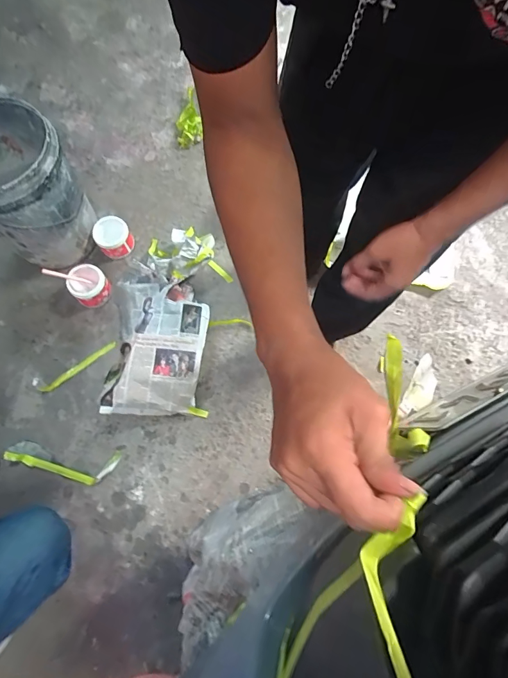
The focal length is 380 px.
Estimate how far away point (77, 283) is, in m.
1.081
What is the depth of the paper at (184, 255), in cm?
119.8
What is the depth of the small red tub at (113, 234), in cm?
121.9
